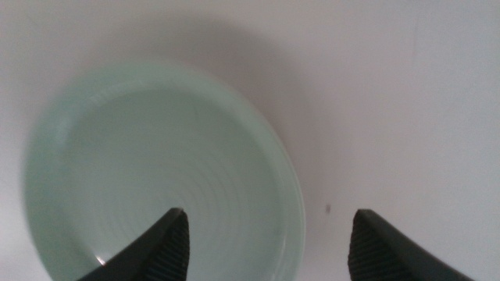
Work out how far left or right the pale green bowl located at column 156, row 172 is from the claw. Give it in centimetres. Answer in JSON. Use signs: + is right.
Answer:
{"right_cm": -7.0}
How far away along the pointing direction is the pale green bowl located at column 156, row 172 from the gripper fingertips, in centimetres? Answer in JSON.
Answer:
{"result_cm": 11.4}
